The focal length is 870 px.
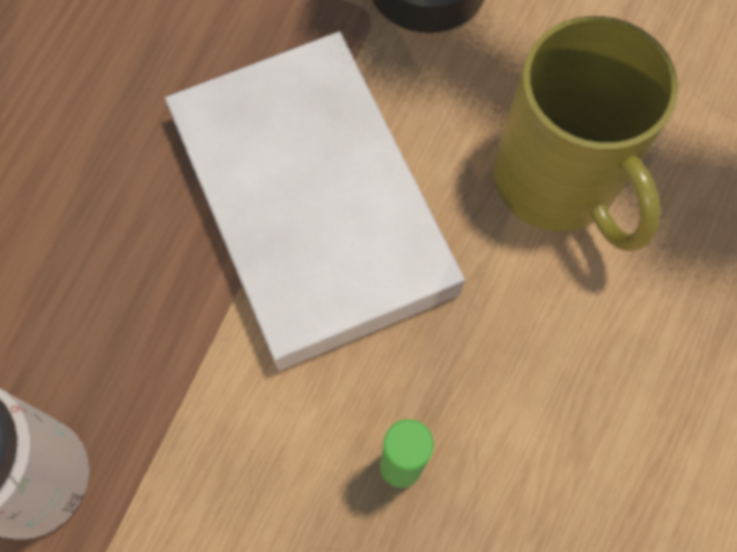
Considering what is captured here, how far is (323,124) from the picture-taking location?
50.7 centimetres

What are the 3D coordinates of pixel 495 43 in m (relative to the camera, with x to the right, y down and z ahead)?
(0.080, -0.148, 0.559)

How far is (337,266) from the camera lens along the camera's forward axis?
477 millimetres

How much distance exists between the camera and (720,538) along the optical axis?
457 millimetres

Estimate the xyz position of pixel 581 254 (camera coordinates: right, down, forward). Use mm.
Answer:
(124, -13, 511)

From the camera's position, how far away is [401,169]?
0.497m

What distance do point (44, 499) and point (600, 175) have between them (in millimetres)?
316

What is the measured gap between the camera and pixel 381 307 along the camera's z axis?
469 mm

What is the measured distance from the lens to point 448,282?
1.556ft

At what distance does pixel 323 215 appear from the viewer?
19.18 inches

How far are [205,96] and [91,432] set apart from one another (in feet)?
0.669

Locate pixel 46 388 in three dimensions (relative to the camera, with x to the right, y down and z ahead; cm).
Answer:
(-18.0, 6.3, 47.9)

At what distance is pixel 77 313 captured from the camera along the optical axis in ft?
1.619

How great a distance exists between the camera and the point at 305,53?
20.57 inches

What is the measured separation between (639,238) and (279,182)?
0.197 metres

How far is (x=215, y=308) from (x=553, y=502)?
8.45 inches
